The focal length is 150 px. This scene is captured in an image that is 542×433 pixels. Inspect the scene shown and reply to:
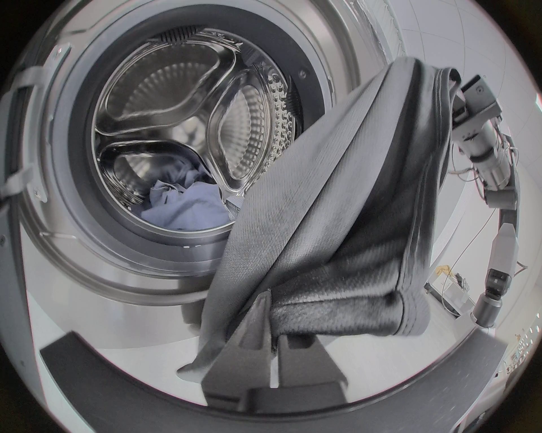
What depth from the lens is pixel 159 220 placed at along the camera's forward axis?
22.0cm

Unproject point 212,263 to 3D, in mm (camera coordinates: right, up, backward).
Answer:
(-84, -70, -201)

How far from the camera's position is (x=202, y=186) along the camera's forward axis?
0.997 feet

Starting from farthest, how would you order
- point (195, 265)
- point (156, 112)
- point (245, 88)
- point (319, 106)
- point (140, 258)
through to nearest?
point (245, 88)
point (156, 112)
point (195, 265)
point (319, 106)
point (140, 258)

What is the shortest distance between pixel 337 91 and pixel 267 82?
0.286 m

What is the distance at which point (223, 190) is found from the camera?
47.0 cm

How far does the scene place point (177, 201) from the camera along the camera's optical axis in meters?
0.252

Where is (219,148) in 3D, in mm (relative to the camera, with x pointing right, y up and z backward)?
(-146, 194, -381)

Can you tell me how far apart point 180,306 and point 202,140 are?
1.234ft

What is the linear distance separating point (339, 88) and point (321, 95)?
1.94 inches

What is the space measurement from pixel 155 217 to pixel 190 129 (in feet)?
0.754

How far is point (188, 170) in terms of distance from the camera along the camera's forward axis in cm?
39.3

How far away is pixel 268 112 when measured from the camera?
1.291ft

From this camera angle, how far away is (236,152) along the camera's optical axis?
43.6 centimetres

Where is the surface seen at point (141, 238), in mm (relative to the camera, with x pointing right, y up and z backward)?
(-173, -30, -155)

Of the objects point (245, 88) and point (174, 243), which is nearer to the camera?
point (174, 243)

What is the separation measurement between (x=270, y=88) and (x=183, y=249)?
45.8 cm

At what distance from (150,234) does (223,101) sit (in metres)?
0.352

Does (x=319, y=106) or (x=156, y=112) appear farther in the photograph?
(x=156, y=112)

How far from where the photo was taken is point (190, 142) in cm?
32.2

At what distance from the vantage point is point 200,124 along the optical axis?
305mm

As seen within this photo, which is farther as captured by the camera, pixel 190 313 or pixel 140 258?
pixel 190 313

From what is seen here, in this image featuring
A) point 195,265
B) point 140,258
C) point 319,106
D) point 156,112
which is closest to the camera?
point 140,258
